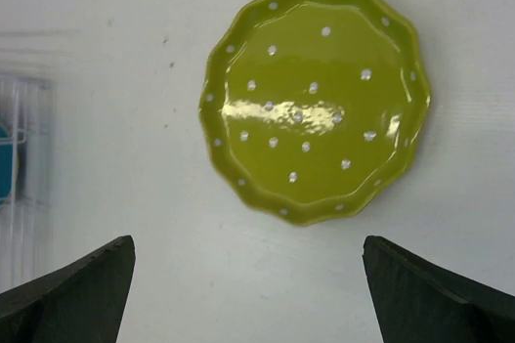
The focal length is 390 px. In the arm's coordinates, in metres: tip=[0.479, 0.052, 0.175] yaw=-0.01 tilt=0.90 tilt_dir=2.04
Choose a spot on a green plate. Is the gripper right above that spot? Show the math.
Green plate: pixel (316, 101)
Spot straight below the gripper: (360, 202)
Error right in the picture ≈ -0.039 m
Error up in the picture ≈ 0.081 m
Picture right, in the arm's axes = (cos(yaw), sin(yaw)) = (cos(-0.01), sin(-0.01)) = (1.000, -0.010)
Picture up, in the arm's axes = (-sin(yaw), cos(yaw)) = (0.010, 1.000)
Move = error right × picture right + error up × picture up = -0.039 × (1.000, -0.010) + 0.081 × (0.010, 1.000) = (-0.038, 0.081) m
New position = tip + move = (0.479, 0.052) + (-0.038, 0.081) = (0.441, 0.133) m
Distance to move = √((-0.038)² + 0.081²) = 0.089 m
Lined up (within 0.02 m)? 0.089 ≥ 0.02, so no
